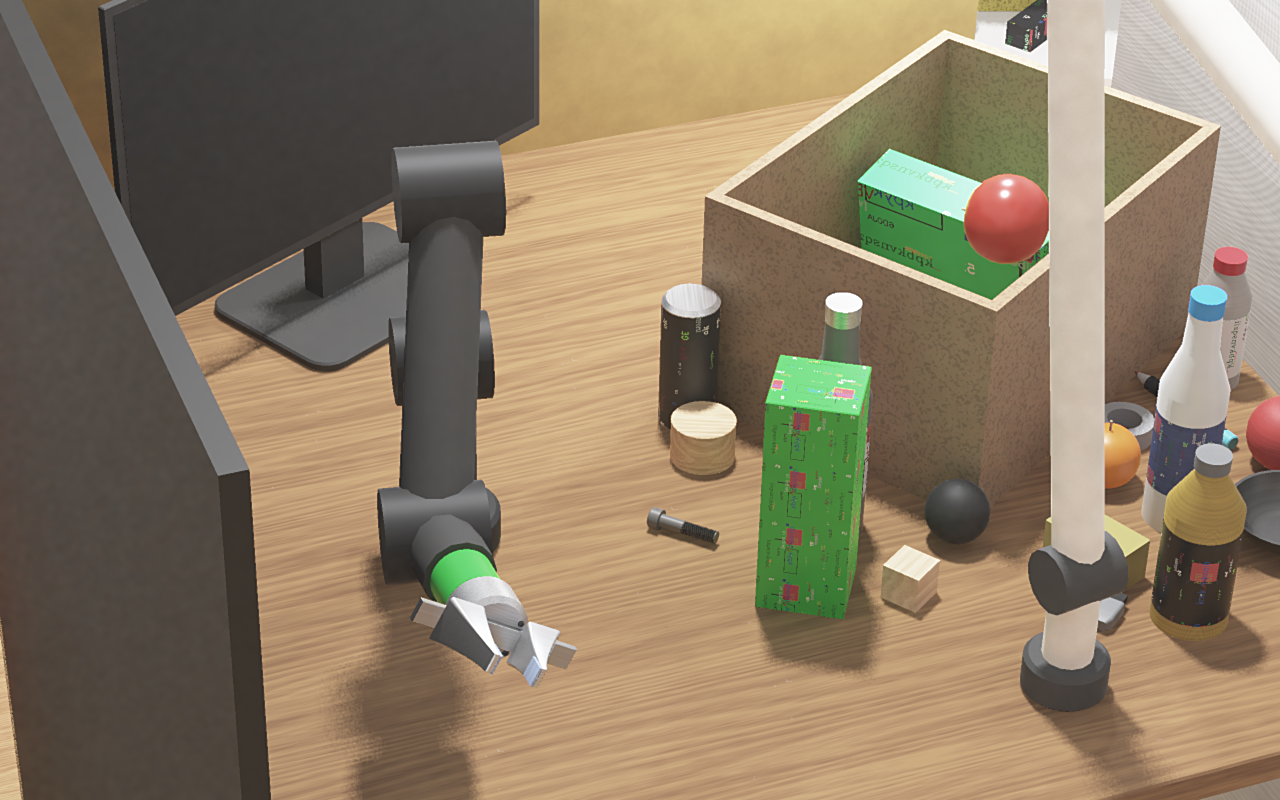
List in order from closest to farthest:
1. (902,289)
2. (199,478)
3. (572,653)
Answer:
(199,478) < (572,653) < (902,289)

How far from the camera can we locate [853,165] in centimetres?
286.3

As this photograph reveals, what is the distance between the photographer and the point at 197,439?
6.259 feet

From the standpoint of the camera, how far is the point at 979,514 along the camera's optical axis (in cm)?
260.0

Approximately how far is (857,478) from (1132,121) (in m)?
0.558

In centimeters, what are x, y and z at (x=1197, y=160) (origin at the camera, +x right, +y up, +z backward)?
(51.2, 22.0, -278.3)

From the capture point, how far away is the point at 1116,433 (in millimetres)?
2679

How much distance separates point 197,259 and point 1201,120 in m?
0.931

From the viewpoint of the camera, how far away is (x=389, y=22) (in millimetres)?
2812

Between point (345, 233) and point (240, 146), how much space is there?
0.671 ft

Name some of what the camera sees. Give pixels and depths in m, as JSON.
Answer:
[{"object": "bolt", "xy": [680, 526], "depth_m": 2.623}, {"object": "cylinder", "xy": [703, 438], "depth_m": 2.684}]

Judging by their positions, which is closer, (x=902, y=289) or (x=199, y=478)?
(x=199, y=478)

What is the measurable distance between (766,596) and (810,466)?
0.469 feet

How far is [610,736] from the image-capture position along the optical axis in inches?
95.07

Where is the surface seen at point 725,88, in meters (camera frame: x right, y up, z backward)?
(0.091, 0.331, -3.224)

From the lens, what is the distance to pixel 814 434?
2.442 m

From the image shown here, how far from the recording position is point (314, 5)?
272.4 centimetres

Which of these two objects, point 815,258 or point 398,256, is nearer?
point 815,258
